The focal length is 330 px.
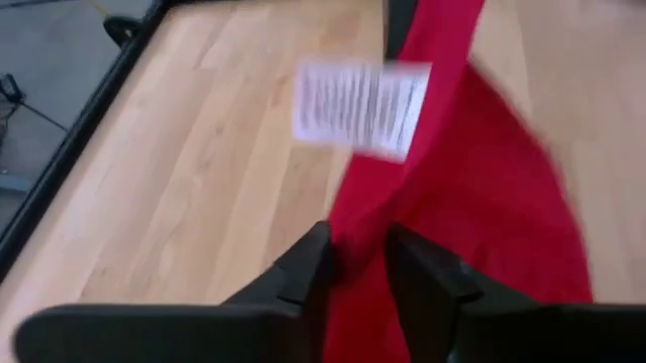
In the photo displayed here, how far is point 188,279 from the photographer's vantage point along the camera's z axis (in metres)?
0.319

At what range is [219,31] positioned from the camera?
20.44 inches

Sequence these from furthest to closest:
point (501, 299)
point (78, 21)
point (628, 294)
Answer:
1. point (78, 21)
2. point (628, 294)
3. point (501, 299)

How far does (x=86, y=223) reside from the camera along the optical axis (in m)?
0.383

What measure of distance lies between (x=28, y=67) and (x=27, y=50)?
249mm

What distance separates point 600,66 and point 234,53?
45.0cm

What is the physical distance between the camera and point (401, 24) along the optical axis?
0.369 ft

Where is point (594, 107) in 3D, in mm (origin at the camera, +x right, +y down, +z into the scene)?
(261, -75, 315)

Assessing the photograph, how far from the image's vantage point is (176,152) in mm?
407

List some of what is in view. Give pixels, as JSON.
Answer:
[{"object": "towel", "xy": [355, 264]}]

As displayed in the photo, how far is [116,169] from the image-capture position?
41.5 centimetres

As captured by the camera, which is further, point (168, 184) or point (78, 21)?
point (78, 21)

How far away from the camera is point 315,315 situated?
0.072m

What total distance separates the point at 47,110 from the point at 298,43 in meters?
2.308

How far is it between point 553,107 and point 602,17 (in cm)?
14.7

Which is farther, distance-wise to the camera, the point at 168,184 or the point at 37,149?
the point at 37,149

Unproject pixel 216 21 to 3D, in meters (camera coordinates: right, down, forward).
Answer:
(-0.180, -0.270, 0.536)

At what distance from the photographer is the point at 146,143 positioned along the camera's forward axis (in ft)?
1.401
